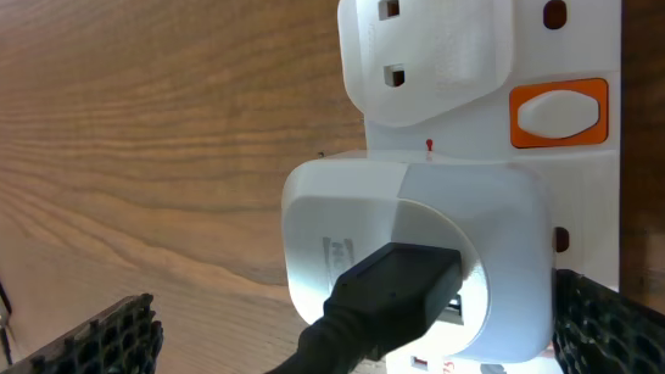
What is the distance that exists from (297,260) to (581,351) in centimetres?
6.3

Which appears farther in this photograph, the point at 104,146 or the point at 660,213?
the point at 104,146

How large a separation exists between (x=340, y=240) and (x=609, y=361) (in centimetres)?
5.5

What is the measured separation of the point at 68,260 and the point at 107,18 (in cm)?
21.0

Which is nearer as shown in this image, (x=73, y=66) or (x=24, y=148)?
(x=73, y=66)

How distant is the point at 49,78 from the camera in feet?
0.92

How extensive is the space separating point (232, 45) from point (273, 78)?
2.9 centimetres

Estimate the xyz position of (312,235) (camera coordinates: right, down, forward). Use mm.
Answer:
(-5, 12, 99)

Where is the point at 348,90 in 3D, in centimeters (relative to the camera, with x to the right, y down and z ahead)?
(0.5, -2.8, 11.5)

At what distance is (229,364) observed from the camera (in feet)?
0.76

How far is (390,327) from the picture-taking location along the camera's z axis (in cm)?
5.8

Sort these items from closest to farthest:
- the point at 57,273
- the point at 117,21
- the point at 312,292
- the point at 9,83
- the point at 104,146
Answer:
1. the point at 312,292
2. the point at 117,21
3. the point at 104,146
4. the point at 9,83
5. the point at 57,273

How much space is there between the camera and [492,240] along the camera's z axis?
0.08m

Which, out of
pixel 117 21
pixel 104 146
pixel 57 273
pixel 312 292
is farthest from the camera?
pixel 57 273

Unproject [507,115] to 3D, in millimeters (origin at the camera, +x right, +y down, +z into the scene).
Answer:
(43, -18, 97)

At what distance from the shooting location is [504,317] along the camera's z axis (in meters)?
0.08

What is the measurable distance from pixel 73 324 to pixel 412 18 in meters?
0.39

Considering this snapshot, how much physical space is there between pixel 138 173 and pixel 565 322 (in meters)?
0.23

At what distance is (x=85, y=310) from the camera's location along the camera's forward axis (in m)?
0.33

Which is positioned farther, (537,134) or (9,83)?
(9,83)

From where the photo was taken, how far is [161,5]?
0.20 m

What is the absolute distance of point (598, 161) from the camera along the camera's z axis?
0.09 metres

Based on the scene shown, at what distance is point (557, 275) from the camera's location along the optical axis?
88 mm
